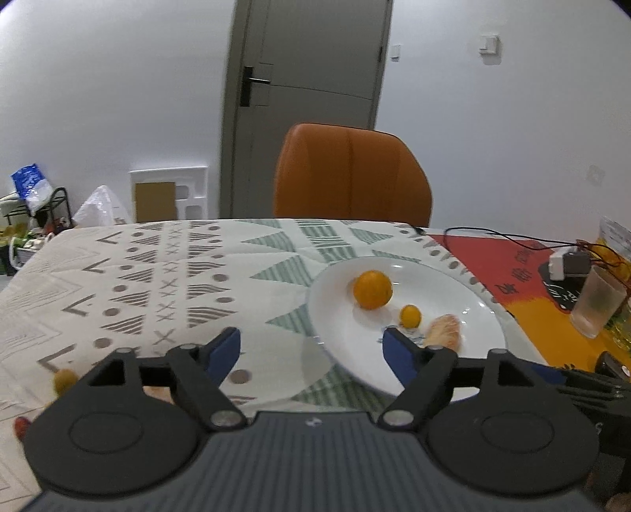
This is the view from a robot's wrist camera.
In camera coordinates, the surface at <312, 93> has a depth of 144.0 centimetres.
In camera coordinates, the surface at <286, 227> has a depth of 47.4 centimetres.
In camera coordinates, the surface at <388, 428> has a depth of 5.7 centimetres.
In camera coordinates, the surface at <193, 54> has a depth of 114.7 centimetres.
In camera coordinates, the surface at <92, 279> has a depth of 29.0 centimetres.
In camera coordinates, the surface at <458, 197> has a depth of 106.4 centimetres.
